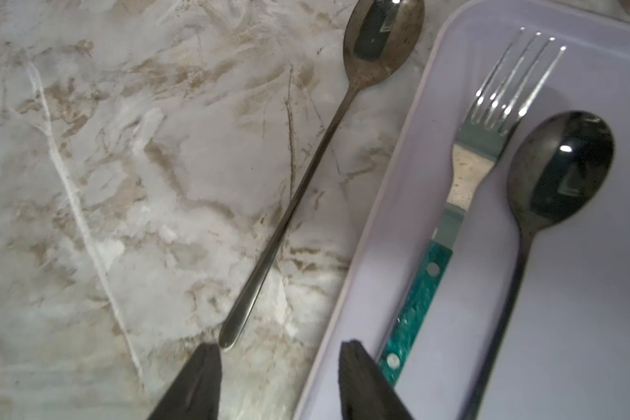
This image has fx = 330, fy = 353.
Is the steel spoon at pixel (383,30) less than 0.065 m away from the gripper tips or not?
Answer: No.
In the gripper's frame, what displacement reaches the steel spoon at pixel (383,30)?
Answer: 0.052 m to the right, then 0.075 m up, then 0.124 m forward.
